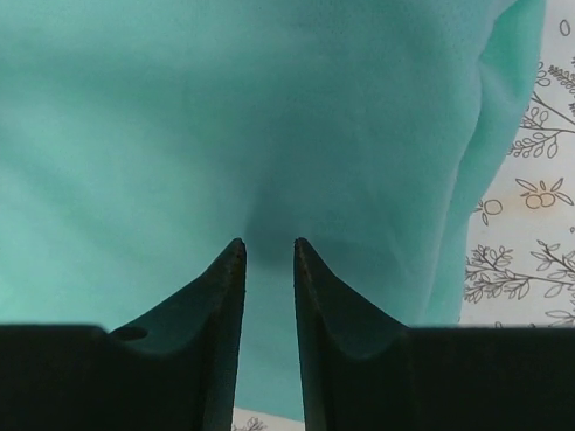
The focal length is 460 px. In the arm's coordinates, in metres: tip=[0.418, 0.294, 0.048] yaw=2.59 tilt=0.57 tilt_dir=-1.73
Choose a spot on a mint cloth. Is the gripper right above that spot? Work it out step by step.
Mint cloth: pixel (140, 84)
Spot straight below the gripper: (276, 234)
Error right in the image ≈ -0.042 m
Error up in the image ≈ 0.051 m
Image right, in the arm's axes = (cos(yaw), sin(yaw)) = (cos(2.59), sin(2.59)) = (-0.852, 0.524)
Image up, in the arm's axes = (-sin(yaw), cos(yaw)) = (-0.524, -0.852)
Move = error right * image right + error up * image up = -0.042 * (-0.852, 0.524) + 0.051 * (-0.524, -0.852) = (0.009, -0.065) m
New position = tip + move = (0.418, 0.294) + (0.009, -0.065) = (0.427, 0.229) m
Distance to move = sqrt(0.009^2 + (-0.065)^2) = 0.066 m
Lined up (within 0.02 m)? 0.066 >= 0.02, so no
